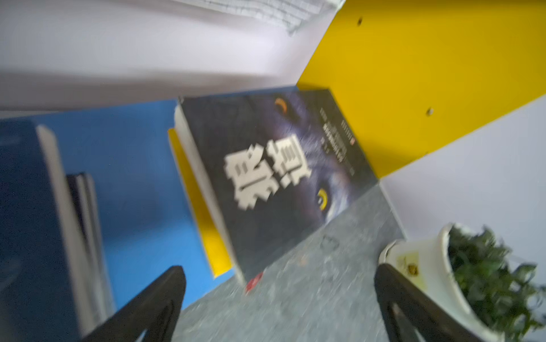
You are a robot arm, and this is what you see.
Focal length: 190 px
Am I to the right of the yellow book at (200, 201), meaning I should slide left? Return a boolean.
true

Give the vertical distance between the gripper's pointing direction and the dark wolf-cover book at (266, 165) in the hand-mounted camera view.
0.8 centimetres up

Along the approach direction, how far is the yellow book at (200, 201) past the fingertips?
about 9.2 centimetres

How much more forward travel do the fingers need to be level with the dark wolf-cover book at (266, 165)?
about 10.4 centimetres

L/R offset to the dark wolf-cover book at (266, 165) from the tips?
0.8 centimetres left

